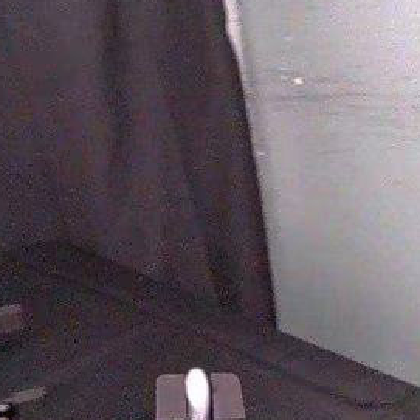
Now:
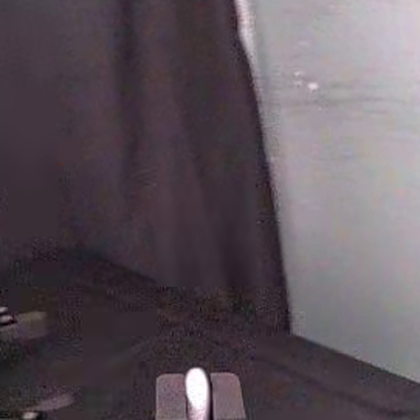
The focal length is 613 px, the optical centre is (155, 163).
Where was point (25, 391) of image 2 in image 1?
[0, 383]
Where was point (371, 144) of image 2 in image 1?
[355, 140]
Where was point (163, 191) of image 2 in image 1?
[150, 185]
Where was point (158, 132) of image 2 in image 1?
[145, 126]
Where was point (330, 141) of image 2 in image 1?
[316, 137]
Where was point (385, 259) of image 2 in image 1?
[368, 254]
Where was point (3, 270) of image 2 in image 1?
out of view
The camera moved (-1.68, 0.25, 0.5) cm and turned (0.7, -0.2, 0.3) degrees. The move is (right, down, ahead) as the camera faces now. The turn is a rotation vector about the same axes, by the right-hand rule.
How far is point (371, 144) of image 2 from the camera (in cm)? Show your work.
In image 1: (355, 140)
Lens distortion: small
Without the rotation = (355, 140) rotated by (-0.7, 0.2, -0.3) degrees = (357, 146)
Parallax in x = 357 - 371 = -14 px
Pixels from centre = 357 - 155 = 202 px
Depth = (focal length * move right - pixels from centre * move ahead) / parallax = (613 * (-1.68) - 202 * 0.5) / (-14) = (-1029.84 - 101) / (-14) = -1130.84 / (-14) = 80.8 cm
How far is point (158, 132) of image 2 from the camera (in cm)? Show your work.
In image 1: (145, 126)
Lens distortion: small
Without the rotation = (145, 126) rotated by (-0.7, 0.2, -0.3) degrees = (147, 134)
Parallax in x = 147 - 158 = -11 px
Pixels from centre = 147 - 155 = -8 px
Depth = (focal length * move right - pixels from centre * move ahead) / parallax = (613 * (-1.68) - (-8) * 0.5) / (-11) = (-1029.84 - (-4)) / (-11) = -1025.84 / (-11) = 93.3 cm
